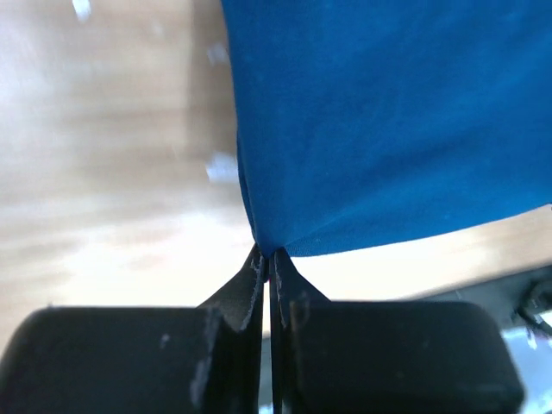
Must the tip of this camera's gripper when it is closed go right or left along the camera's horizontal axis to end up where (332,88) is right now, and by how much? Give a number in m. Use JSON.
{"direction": "right", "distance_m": 0.028}

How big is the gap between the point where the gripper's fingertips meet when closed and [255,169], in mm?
40

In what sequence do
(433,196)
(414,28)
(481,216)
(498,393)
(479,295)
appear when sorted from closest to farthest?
(498,393) < (414,28) < (433,196) < (481,216) < (479,295)

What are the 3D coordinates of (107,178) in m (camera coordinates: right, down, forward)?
(-0.075, -0.014, 0.150)

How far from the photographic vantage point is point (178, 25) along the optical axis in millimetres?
125

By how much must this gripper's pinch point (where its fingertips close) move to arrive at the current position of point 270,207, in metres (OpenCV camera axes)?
(0.000, -0.019, 0.019)

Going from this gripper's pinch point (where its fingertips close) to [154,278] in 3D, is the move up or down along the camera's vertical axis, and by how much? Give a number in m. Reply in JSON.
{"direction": "down", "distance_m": 0.021}

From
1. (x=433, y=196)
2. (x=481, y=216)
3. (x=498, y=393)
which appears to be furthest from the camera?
(x=481, y=216)

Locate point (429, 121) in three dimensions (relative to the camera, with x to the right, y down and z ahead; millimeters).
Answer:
(79, -46, 175)

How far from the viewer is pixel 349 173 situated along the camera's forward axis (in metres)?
0.175

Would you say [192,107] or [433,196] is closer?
[192,107]

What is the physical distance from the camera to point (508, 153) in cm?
20.0

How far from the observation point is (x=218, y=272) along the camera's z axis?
0.673 feet

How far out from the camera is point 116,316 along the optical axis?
0.033 metres

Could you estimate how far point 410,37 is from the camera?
14.7 centimetres

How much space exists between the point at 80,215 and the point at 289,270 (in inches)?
4.24

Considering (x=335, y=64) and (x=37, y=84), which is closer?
(x=37, y=84)

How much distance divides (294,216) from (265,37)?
0.276ft

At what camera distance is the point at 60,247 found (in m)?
0.163

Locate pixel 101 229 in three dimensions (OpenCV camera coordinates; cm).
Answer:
(-8.6, 1.0, 16.4)

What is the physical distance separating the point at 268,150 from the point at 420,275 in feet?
0.619

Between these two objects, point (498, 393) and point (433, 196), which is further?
point (433, 196)

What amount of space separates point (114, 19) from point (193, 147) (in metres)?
0.057

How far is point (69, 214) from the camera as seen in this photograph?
0.154 m

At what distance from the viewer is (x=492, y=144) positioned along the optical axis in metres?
0.194

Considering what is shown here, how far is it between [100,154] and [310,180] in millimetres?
96

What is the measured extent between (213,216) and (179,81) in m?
0.071
